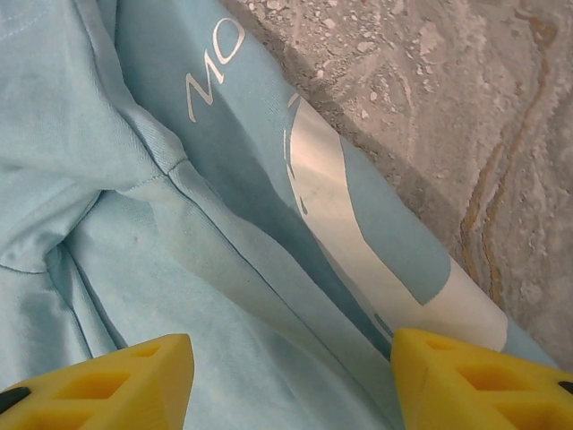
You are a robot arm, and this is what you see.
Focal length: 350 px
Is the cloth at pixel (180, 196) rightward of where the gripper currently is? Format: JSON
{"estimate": false}
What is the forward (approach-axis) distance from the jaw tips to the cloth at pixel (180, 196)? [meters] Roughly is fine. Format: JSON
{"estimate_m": 0.02}
